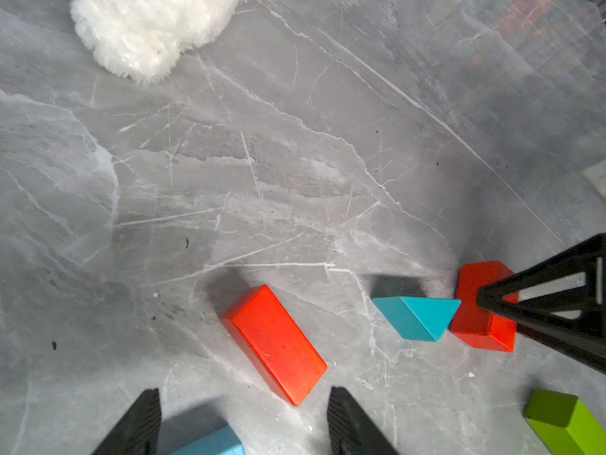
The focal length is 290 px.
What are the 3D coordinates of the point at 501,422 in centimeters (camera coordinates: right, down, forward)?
(15.6, 14.7, 26.3)

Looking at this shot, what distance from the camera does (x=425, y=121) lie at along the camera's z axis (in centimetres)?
31.9

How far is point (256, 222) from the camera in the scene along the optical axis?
210 millimetres

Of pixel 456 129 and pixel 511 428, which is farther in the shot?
pixel 456 129

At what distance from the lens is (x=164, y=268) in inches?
6.84

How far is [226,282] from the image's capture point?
190 mm

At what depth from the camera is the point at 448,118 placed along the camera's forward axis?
335 millimetres

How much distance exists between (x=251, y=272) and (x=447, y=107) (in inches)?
10.75

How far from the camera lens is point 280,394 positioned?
0.17 m

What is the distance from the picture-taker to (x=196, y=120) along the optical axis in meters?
0.21

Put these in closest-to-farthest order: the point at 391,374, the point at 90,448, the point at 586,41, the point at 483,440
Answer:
the point at 90,448
the point at 391,374
the point at 483,440
the point at 586,41

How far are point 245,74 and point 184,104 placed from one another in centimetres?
5.9

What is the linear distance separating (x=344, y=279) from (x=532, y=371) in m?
0.20

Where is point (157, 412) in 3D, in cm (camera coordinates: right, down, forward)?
(-4.2, 5.0, 7.8)

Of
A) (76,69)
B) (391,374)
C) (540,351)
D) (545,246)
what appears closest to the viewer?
(76,69)

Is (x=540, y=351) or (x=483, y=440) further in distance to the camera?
(x=540, y=351)

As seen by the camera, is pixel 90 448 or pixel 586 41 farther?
pixel 586 41

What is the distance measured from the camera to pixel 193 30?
178 millimetres

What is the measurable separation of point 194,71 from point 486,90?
33.2 centimetres

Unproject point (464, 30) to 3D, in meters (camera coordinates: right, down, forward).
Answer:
(0.188, -0.220, 0.394)

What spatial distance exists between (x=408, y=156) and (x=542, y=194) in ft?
0.59

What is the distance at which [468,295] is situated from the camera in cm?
26.5

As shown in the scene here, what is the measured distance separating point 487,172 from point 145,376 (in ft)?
1.17
